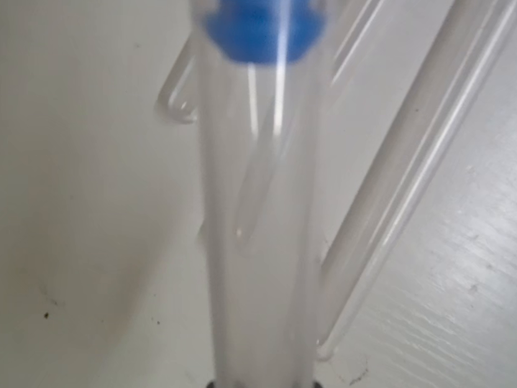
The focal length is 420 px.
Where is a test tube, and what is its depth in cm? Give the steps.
Pixel: (488, 7)
Opposite edges: (379, 150), (430, 178)
Span in the image = √((430 - 379)² + (178 - 150)²) = 58 px
Real span ≈ 2.2 cm
Depth = focal length · real span / span in the image = 420 · 2.2 / 58 = 15.9 cm
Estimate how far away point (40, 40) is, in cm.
16.5
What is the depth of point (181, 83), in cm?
16.4
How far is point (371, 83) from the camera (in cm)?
16.0
